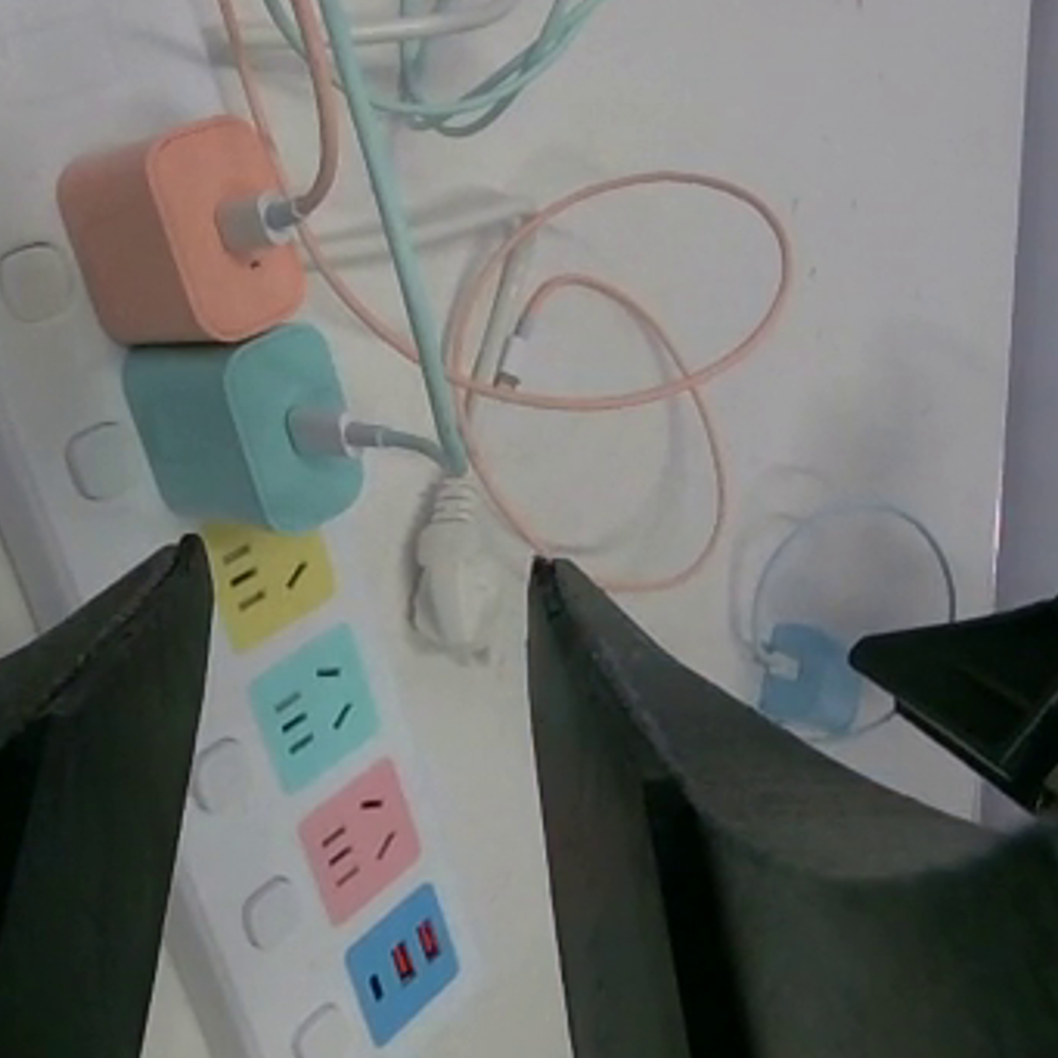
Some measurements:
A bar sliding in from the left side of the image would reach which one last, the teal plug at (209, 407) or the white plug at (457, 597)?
the white plug

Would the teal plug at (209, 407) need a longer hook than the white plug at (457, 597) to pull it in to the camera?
no

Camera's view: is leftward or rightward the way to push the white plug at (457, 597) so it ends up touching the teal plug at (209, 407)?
leftward

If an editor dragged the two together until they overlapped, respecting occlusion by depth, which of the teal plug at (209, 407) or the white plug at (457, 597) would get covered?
the white plug

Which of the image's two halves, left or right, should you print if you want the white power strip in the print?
left

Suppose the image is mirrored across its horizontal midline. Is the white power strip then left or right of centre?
left

